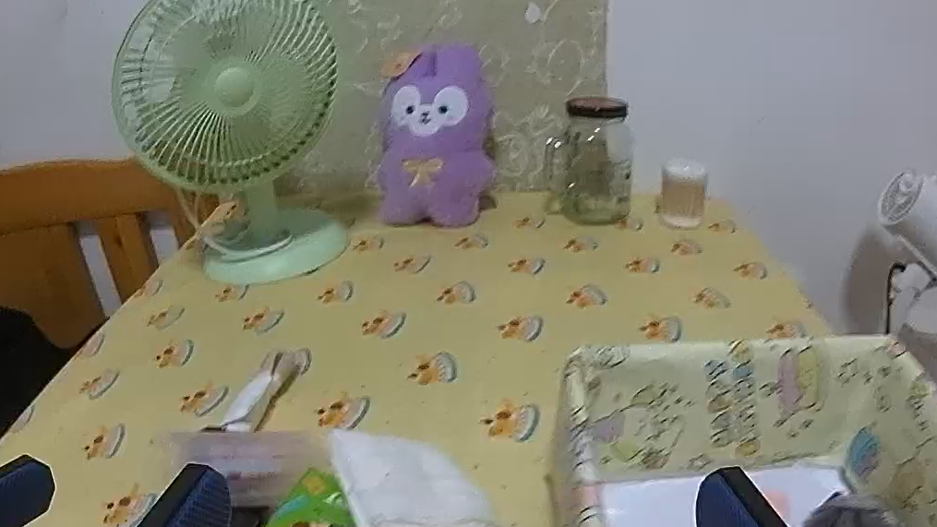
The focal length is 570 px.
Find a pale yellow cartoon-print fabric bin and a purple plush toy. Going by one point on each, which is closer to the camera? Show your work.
Pale yellow cartoon-print fabric bin: at (854, 401), depth ≈ 26.5 cm
Purple plush toy: at (438, 105), depth ≈ 62.8 cm
Compare the depths: 26.5 < 62.8
Closer: pale yellow cartoon-print fabric bin
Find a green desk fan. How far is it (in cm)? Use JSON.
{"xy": [228, 64], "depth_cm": 42.4}
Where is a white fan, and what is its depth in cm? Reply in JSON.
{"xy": [936, 296], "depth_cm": 58.5}
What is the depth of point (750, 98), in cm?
66.6
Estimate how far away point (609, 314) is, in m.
0.48
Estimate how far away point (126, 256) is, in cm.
80.6
